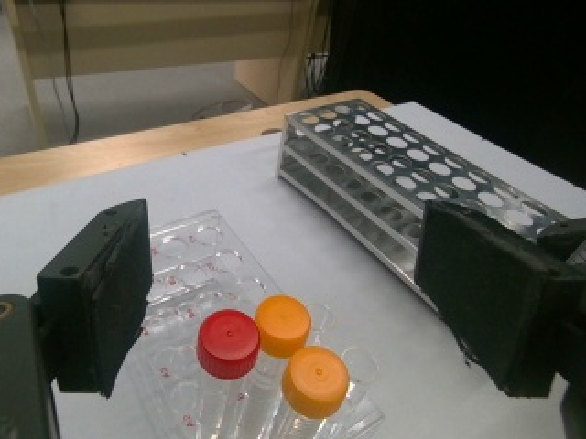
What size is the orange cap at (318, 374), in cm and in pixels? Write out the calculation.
True span ≈ 2.2 cm
Opposite edges: (300, 411), (330, 351)
Span in the image = √((330 − 300)² + (411 − 351)²) = 67 px
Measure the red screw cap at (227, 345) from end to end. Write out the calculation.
True span ≈ 2.2 cm
Opposite edges: (227, 310), (227, 379)
Span in the image = 379 − 310 = 69 px
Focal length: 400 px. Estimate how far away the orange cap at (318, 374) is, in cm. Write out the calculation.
Distance from the camera = focal length × true span ÷ span in the image = 400 × 2.2 ÷ 67 = 13.1 cm
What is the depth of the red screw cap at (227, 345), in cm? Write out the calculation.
Distance from the camera = focal length × true span ÷ span in the image = 400 × 2.2 ÷ 69 = 12.8 cm
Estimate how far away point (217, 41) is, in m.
1.609
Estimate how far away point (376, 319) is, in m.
0.298
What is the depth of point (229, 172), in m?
0.427
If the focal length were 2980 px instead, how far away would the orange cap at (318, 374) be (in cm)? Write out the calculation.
Distance from the camera = focal length × true span ÷ span in the image = 2980 × 2.2 ÷ 67 = 97.9 cm
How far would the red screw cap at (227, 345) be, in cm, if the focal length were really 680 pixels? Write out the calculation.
Distance from the camera = focal length × true span ÷ span in the image = 680 × 2.2 ÷ 69 = 21.7 cm
